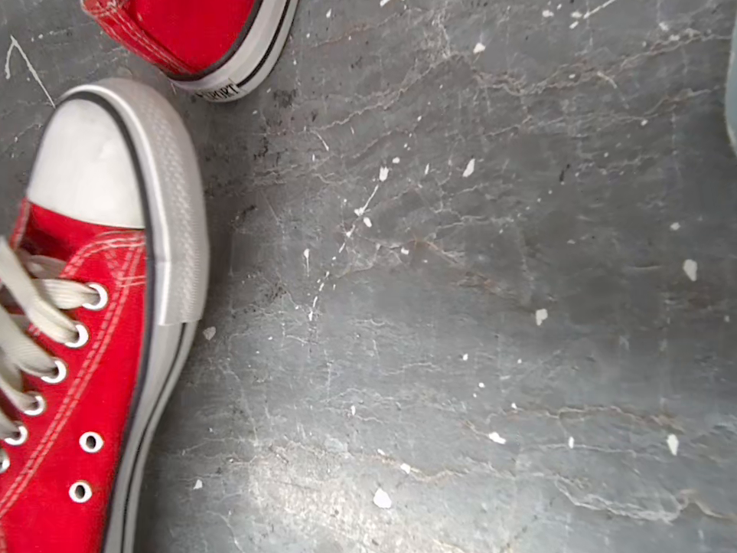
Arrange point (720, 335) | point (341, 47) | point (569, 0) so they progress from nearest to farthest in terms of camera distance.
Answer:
point (720, 335) < point (569, 0) < point (341, 47)

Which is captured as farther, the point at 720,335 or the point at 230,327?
the point at 230,327

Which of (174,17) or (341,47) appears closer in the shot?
(174,17)

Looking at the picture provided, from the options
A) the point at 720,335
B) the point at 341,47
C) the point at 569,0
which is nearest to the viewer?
the point at 720,335

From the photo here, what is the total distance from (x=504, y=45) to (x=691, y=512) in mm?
175

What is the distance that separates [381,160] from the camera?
0.752 ft

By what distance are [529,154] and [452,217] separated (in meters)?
0.037

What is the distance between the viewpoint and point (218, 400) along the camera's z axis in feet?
0.830

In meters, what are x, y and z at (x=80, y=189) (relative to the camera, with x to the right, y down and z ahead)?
(-0.109, -0.030, 0.193)

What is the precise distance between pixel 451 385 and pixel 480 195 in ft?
0.240

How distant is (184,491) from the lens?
257 millimetres

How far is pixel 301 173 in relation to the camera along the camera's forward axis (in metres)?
0.243

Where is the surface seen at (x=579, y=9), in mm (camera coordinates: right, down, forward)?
(80, -94, 203)

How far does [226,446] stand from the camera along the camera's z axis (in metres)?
0.249

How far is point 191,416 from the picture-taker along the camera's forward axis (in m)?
0.258

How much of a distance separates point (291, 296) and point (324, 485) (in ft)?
0.269

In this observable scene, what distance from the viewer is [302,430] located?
0.772 ft

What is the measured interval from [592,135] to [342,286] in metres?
0.115

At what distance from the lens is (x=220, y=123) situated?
262 millimetres

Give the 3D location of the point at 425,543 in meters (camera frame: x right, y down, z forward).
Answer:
(0.023, 0.104, 0.212)

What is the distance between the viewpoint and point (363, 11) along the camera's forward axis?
237mm

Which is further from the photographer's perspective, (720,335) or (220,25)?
(220,25)

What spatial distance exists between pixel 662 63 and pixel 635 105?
0.050 ft
